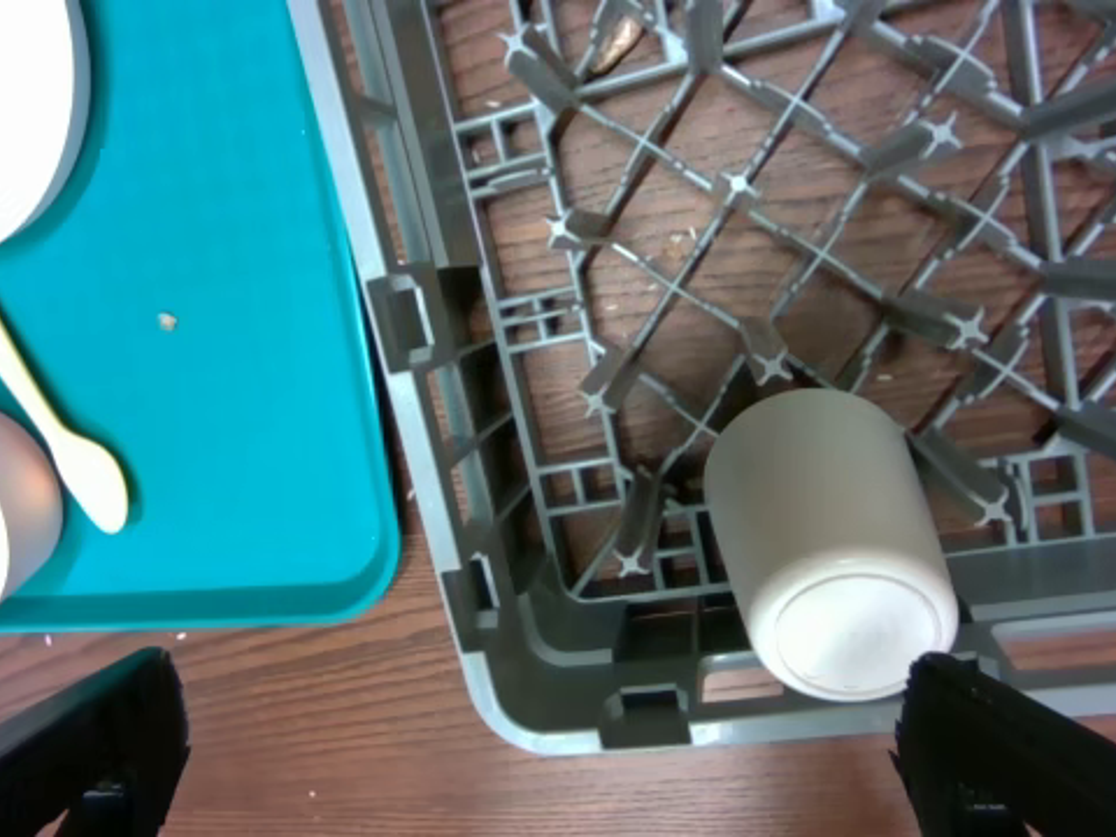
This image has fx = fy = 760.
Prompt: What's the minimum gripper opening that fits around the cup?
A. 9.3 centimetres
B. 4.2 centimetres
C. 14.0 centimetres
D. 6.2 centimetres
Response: D.

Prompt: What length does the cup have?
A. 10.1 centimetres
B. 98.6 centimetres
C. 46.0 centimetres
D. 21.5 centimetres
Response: A.

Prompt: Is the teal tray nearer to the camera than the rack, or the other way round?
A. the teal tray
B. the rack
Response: B.

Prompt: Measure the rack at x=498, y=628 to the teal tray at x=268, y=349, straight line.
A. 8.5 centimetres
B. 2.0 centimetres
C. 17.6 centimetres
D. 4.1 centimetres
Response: C.

